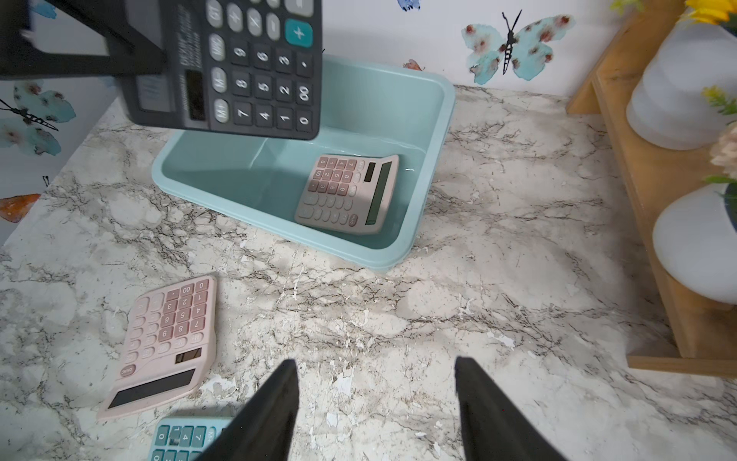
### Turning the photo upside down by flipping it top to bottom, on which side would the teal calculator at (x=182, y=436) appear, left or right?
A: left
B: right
A

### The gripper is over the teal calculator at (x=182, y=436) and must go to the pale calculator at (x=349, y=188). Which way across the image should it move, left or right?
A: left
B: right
B

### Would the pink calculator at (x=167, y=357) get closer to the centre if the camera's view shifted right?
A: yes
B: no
B

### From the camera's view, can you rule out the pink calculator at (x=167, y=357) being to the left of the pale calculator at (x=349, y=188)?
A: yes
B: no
B

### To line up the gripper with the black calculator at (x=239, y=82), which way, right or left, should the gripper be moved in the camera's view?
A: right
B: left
B

